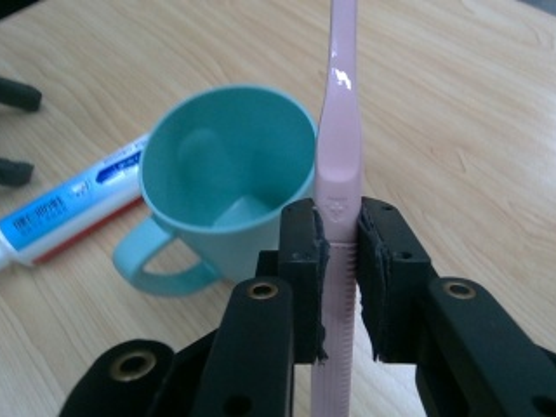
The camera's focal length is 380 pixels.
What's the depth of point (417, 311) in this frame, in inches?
About 2.9 inches from the camera.

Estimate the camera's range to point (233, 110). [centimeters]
I'd say 21.2 centimeters.

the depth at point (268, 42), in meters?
0.370 meters, roughly.

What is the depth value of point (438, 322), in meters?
The camera is 0.064 meters from point (438, 322).

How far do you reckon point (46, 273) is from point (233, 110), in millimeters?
My estimate is 182 millimeters.

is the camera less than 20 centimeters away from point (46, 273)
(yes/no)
No.

